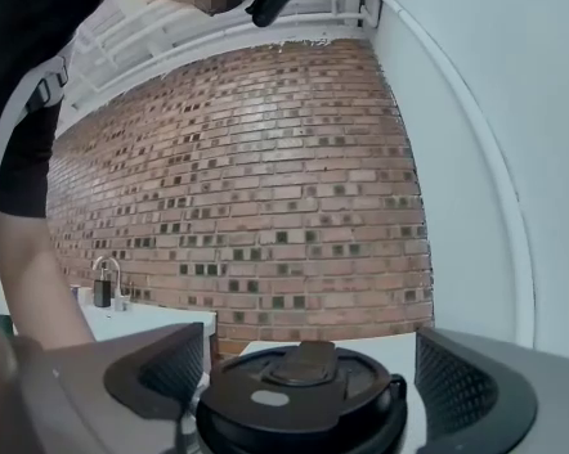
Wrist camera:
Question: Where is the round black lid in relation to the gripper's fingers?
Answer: The round black lid is between the two gripper fingers.

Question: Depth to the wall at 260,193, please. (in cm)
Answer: 79.7

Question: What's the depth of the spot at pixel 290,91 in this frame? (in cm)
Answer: 91.2

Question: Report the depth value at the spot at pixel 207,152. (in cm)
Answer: 89.8

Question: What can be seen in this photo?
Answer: A black lidded object between two gripper fingers, a person's arm, a brick wall, white surfaces, a faucet and a white wall.

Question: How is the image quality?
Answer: Evenly lit but slightly soft, with wide-angle distortion

